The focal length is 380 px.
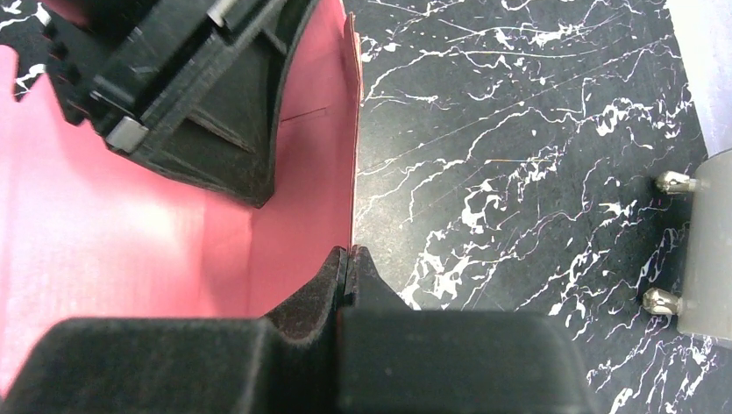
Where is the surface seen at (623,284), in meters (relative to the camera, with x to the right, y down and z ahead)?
(0.254, 0.076, 0.368)

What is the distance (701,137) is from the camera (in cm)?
45.7

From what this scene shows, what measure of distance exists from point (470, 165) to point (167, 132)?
0.219 m

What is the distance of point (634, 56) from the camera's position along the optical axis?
398 mm

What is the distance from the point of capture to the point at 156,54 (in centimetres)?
10.4

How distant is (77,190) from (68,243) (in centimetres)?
2.5

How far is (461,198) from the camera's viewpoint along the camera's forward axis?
280mm

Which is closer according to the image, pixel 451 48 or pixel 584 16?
pixel 451 48

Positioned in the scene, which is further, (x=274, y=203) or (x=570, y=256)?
(x=570, y=256)

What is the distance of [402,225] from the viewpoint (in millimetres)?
257

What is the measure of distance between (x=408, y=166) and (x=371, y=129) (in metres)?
0.036

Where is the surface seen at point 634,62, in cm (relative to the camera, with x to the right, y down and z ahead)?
(28.4, -15.3, 39.7)

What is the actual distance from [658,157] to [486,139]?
25.5 cm

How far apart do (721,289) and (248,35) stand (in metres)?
0.407

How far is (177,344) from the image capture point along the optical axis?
32 millimetres

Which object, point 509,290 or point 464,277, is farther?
point 509,290

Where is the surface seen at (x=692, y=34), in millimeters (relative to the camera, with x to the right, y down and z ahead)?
(390, -205, 447)

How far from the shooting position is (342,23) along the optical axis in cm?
16.1

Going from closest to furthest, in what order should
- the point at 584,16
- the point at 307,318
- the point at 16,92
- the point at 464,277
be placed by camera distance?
1. the point at 307,318
2. the point at 16,92
3. the point at 464,277
4. the point at 584,16

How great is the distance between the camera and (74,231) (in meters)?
0.175

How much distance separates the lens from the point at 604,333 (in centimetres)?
35.1

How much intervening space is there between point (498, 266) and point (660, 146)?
0.276 m

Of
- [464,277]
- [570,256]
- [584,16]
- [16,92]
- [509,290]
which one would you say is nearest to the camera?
[16,92]
